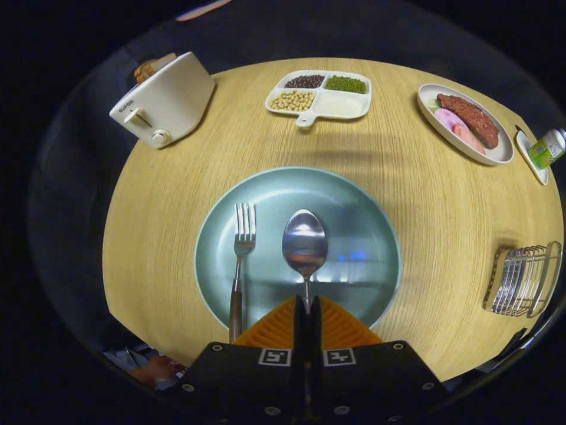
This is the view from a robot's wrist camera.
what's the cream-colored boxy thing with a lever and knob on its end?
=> a toaster
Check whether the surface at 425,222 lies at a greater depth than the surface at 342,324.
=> yep
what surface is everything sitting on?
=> It's all on a light wood-grain tabletop.
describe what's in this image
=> A gripper is at a spoon lying beside a fork on a green plate, with a toaster, a divided dish of beans, a plate of food, a bottle and a wire rack around it.
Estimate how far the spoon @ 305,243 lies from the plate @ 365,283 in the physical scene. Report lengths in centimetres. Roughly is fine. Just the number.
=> 8
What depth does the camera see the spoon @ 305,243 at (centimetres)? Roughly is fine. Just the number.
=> 17
